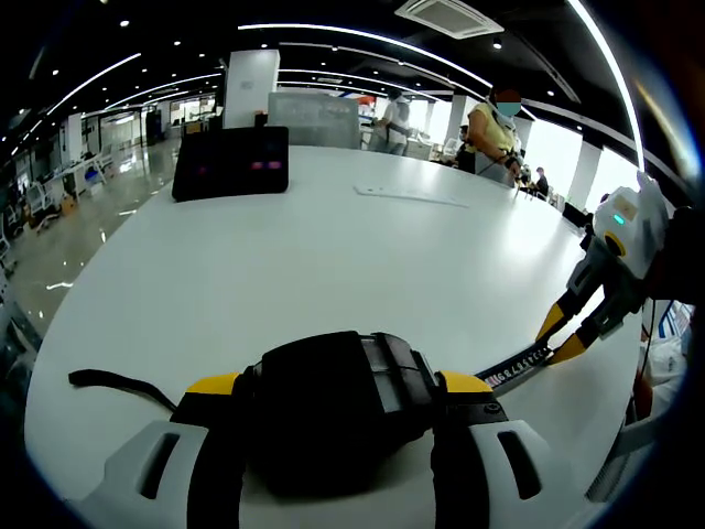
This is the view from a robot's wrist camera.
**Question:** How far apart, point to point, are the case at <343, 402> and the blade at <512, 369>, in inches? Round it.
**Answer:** 7

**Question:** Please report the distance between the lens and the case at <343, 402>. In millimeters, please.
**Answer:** 65

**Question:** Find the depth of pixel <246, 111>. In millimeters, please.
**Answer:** 3517

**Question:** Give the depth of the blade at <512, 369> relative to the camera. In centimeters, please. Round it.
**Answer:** 15

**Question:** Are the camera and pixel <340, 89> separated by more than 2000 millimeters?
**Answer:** Yes.

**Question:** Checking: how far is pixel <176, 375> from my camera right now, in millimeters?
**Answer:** 122

